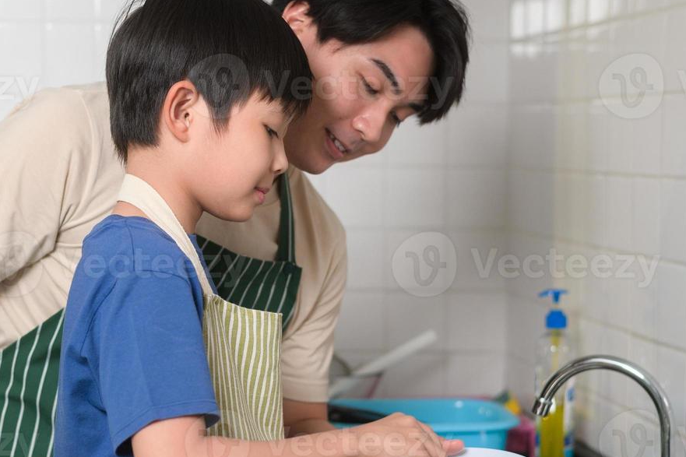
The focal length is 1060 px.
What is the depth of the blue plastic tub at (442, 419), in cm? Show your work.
Opposite edges: (330, 404), (518, 423)
Real size ≈ 33.3 cm
Size in pixels = √((518 − 330)² + (423 − 404)²) = 189 px
Distance from the camera = focal length × real size / size in pixels = 1060 × 33.3 / 189 = 186.8 cm
